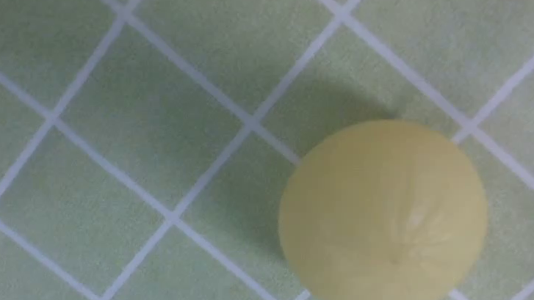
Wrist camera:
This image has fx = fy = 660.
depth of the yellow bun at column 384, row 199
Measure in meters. 0.168 m.
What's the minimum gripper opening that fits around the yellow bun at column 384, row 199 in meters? 0.055 m.
